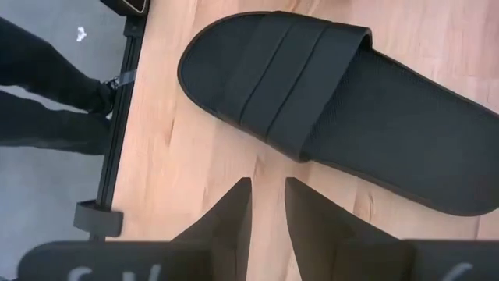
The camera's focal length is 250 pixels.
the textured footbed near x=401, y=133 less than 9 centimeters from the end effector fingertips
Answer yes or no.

No

